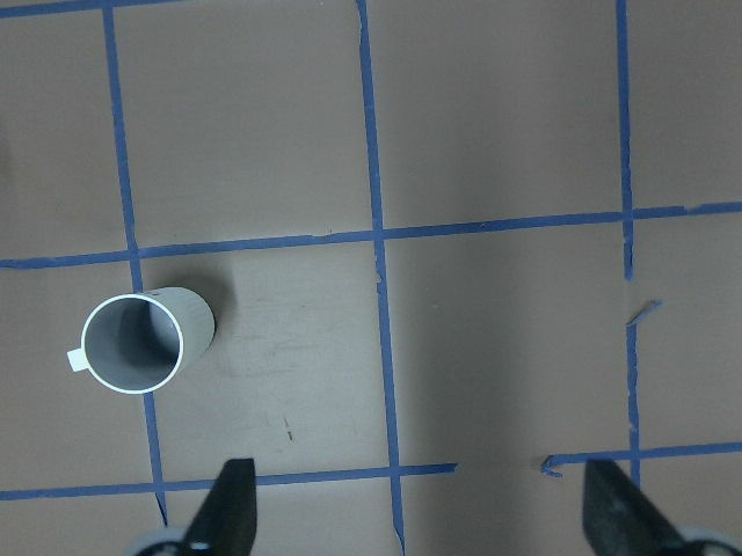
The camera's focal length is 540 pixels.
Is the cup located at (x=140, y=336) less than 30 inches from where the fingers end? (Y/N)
Y
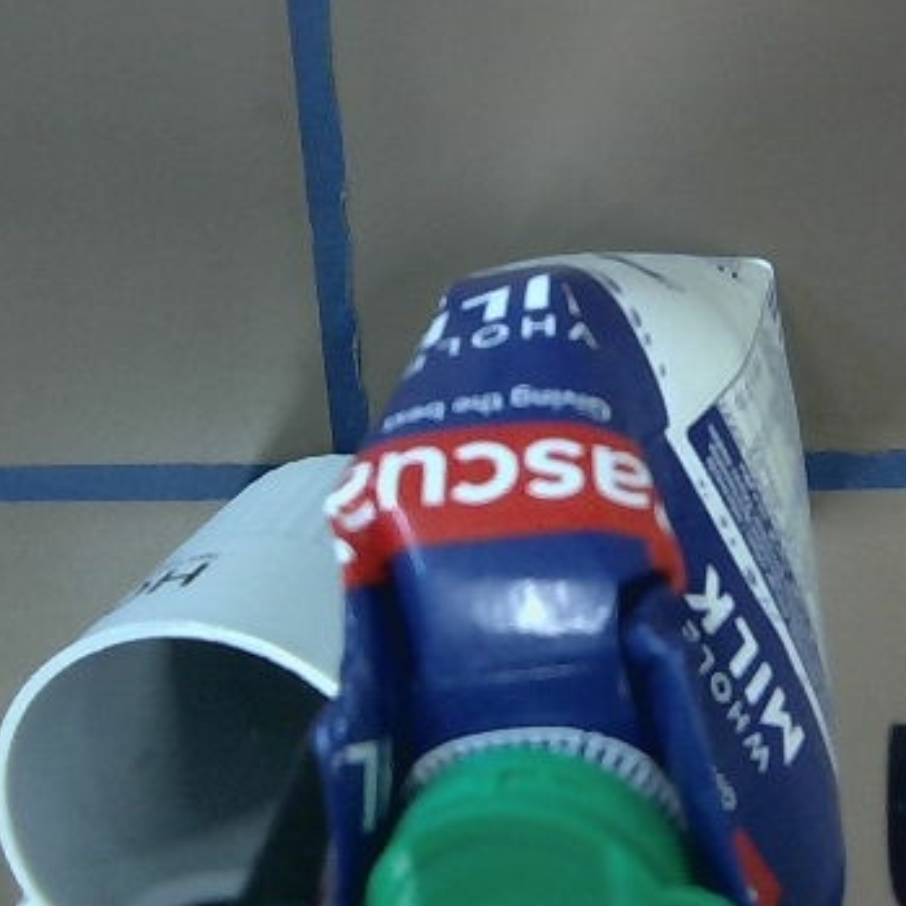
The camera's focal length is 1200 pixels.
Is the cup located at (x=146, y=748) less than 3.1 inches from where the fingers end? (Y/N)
N
